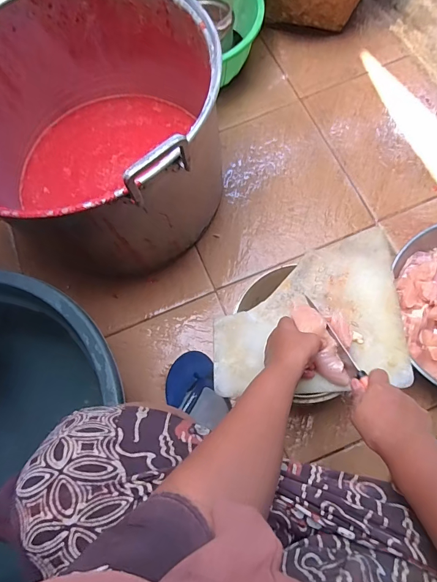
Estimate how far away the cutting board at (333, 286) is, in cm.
56.3
